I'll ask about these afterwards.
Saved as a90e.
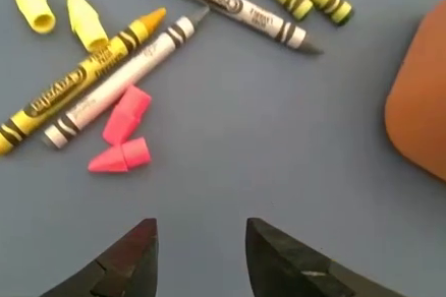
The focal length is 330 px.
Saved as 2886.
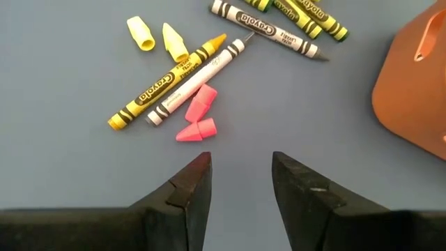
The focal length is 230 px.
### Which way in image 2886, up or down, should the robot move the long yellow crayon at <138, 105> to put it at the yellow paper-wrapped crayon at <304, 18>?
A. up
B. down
A.

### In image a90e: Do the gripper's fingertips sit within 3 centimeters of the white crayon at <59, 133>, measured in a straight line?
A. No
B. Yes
A.

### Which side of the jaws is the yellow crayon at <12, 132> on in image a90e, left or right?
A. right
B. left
B.

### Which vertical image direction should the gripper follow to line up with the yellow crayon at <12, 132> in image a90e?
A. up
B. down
A.

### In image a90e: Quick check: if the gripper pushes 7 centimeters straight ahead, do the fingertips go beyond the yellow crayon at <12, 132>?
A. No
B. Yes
B.

